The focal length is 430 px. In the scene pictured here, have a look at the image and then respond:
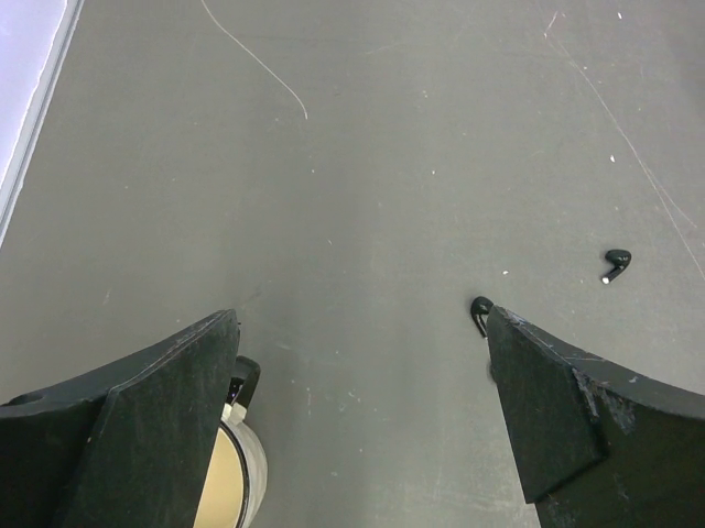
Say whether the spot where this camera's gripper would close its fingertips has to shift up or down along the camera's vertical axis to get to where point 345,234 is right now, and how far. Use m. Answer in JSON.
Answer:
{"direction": "up", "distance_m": 0.044}

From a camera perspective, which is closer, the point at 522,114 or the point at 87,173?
the point at 87,173

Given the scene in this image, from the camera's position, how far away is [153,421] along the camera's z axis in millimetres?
91

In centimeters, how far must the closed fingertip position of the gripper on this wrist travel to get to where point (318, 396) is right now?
18.0

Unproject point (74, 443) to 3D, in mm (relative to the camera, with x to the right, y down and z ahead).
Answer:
(-44, 28, 66)

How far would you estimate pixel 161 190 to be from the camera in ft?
1.186

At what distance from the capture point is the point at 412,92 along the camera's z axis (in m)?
0.408

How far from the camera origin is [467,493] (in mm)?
292

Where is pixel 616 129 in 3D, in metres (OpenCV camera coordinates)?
(0.245, -0.128, 0.403)

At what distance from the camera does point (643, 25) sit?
45.2 centimetres

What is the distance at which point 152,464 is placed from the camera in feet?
0.297

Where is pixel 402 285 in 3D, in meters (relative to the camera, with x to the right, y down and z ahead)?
(0.035, 0.016, 0.341)

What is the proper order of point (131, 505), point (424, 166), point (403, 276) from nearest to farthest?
point (131, 505) < point (403, 276) < point (424, 166)

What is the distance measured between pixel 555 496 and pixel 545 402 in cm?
2.1

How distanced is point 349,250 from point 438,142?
133 millimetres

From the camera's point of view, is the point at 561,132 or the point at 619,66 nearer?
the point at 561,132

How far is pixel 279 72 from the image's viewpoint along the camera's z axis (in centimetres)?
41.0

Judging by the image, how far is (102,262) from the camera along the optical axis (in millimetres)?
338

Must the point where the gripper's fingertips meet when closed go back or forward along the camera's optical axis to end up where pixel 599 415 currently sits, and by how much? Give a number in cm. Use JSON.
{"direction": "back", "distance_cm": 7.0}

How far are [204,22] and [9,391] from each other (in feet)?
1.209

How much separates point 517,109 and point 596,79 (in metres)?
0.095

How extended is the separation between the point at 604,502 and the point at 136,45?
1.633 ft

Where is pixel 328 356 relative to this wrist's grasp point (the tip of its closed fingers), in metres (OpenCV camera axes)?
(-0.023, 0.049, 0.171)

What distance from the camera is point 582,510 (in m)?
0.086

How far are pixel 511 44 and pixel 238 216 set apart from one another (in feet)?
1.066

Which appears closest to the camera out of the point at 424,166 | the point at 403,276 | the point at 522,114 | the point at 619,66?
the point at 403,276

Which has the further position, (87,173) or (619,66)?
(619,66)
